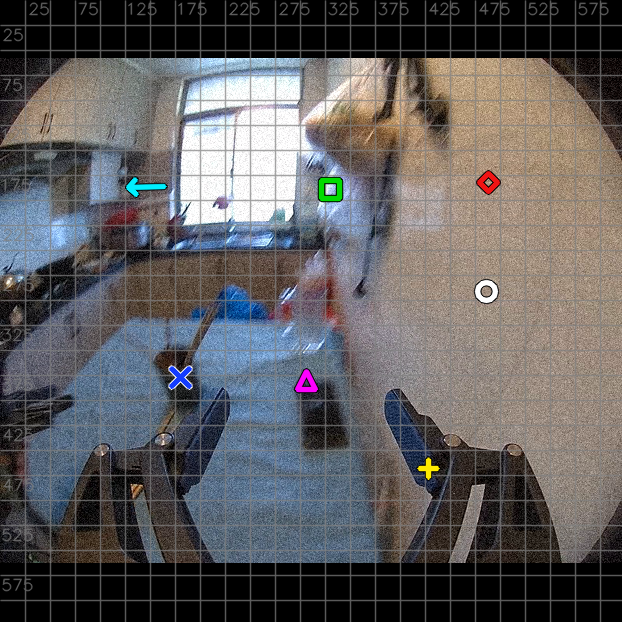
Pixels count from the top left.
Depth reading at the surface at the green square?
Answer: 25.4 inches
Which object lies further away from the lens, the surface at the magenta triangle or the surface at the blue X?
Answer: the surface at the magenta triangle
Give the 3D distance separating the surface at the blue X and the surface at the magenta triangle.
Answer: 10.4 inches
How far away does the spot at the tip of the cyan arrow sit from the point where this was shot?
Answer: 56.3 inches
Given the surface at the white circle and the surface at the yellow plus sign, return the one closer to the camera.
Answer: the surface at the yellow plus sign
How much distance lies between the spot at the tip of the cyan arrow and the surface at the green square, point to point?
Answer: 80.3 inches
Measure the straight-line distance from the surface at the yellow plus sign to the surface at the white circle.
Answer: 11.2 inches
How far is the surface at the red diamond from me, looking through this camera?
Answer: 8.0 inches
